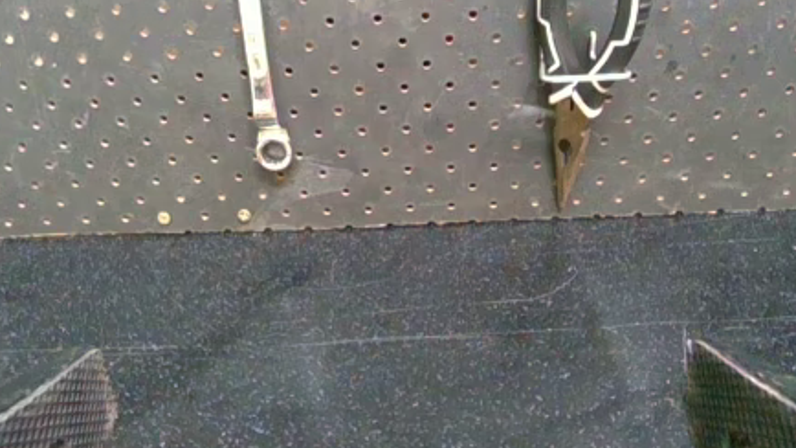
[request] what correction lines the end effector up with the wrench at pixel column 254, row 13? horizontal and vertical
A. right by 8.3 cm / up by 0.4 cm B. left by 8.3 cm / up by 0.4 cm
[reply] B
[request] Given the gripper's current pointing direction, how far ahead of the fingertips is the wrench at pixel column 254, row 13?
A. 23.8 cm B. 12.5 cm
[reply] A
